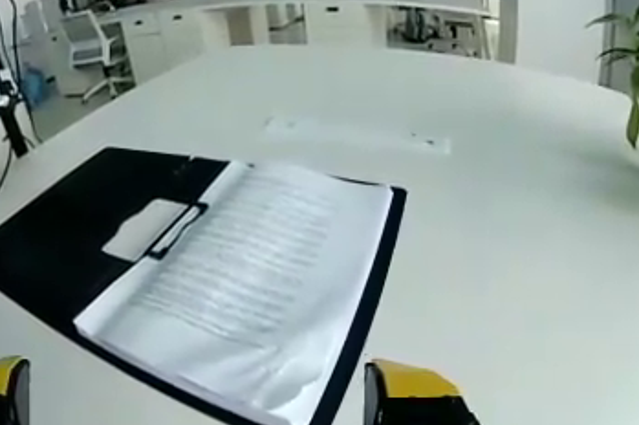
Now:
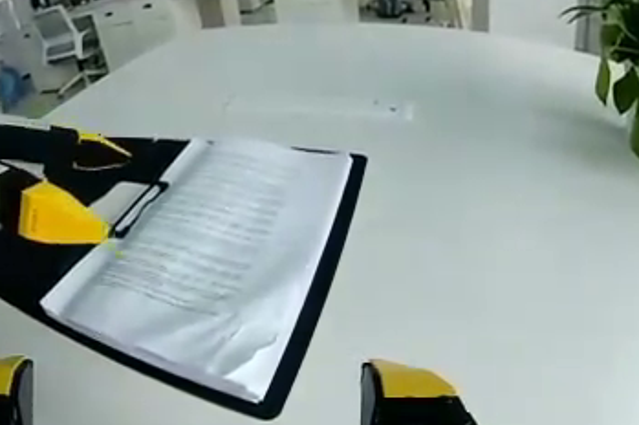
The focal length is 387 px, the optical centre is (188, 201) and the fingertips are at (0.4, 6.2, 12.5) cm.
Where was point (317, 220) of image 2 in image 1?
[360, 254]
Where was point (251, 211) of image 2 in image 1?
[294, 241]
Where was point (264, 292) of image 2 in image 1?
[308, 326]
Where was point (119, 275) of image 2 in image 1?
[159, 299]
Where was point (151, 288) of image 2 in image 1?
[191, 315]
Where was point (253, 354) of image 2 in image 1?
[299, 390]
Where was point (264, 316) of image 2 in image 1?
[308, 352]
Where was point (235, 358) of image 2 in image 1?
[280, 393]
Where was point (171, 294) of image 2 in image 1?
[213, 322]
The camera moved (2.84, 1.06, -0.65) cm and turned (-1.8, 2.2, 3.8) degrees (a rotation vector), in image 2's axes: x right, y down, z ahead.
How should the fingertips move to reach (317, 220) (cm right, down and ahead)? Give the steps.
In image 1: (360, 254)
Lens distortion: too large to triangulate
Estimated depth ≈ 34.5 cm
Right of the camera ≈ 11.9 cm
Down from the camera ≈ 1.8 cm
From the fingertips = (right, down, depth) - fingertips = (11.9, 1.8, 34.5) - (0.4, 6.2, 12.5) = (11.5, -4.4, 22.0) cm
Is that point where the fingertips would close? no
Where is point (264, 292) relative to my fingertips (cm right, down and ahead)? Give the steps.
In image 1: (308, 326)
Lens distortion: too large to triangulate
Estimated depth ≈ 28.6 cm
Right of the camera ≈ 5.8 cm
Down from the camera ≈ 7.0 cm
From the fingertips = (right, down, depth) - fingertips = (5.8, 7.0, 28.6) - (0.4, 6.2, 12.5) = (5.4, 0.8, 16.1) cm
Is that point where the fingertips would close? no
